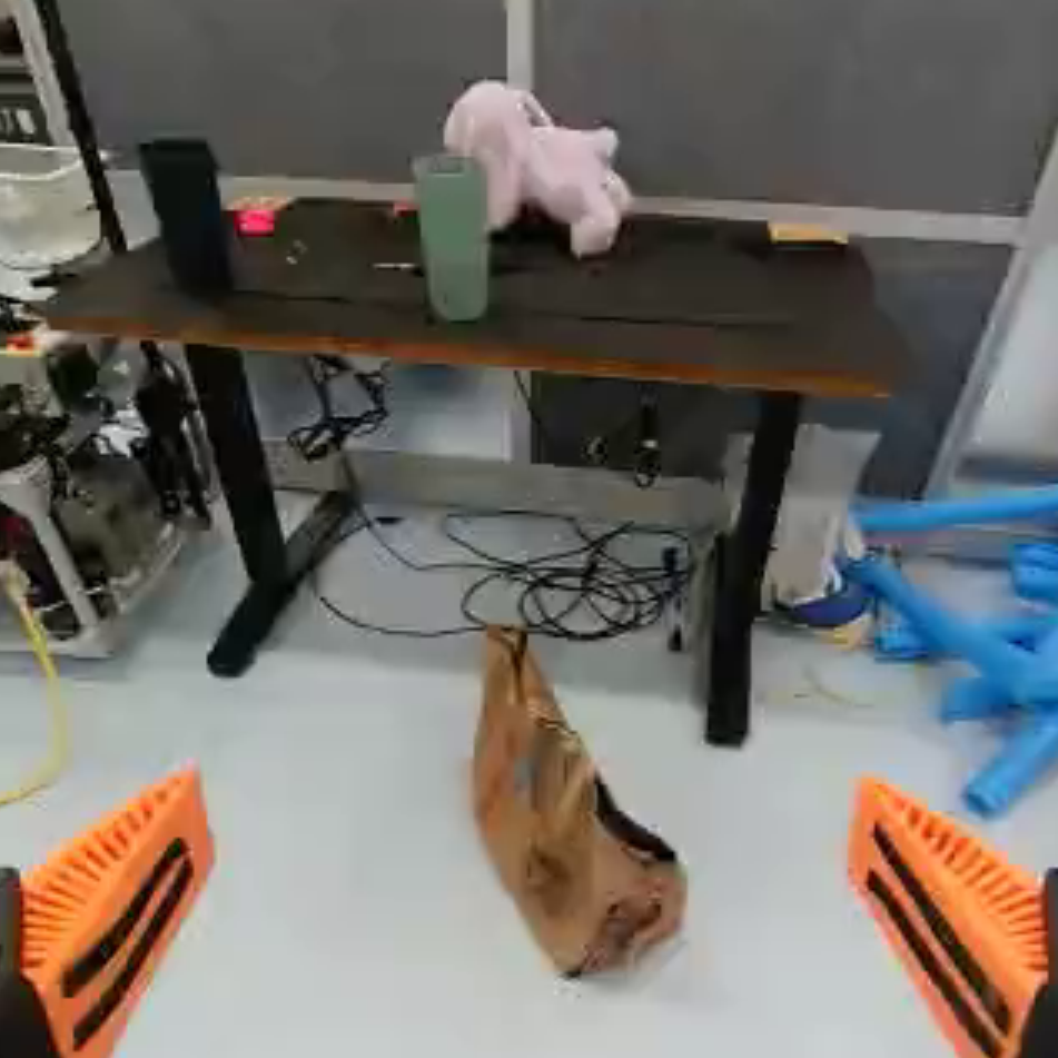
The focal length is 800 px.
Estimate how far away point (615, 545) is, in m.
1.740
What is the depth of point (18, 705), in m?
1.371
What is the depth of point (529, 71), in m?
1.293
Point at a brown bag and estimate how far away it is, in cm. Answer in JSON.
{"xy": [592, 879], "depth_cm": 93.3}
